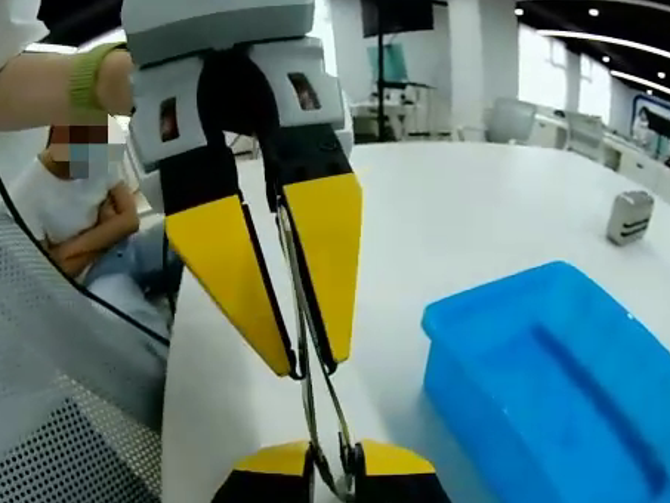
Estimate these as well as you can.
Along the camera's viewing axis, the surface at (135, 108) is nine centimetres out.
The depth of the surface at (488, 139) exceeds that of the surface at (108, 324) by two hundred fifteen centimetres.
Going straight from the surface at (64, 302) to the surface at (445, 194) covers forty-three centimetres.
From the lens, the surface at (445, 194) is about forty-one centimetres away.
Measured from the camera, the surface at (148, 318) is fifty-three centimetres away.
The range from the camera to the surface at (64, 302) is thirteen centimetres.
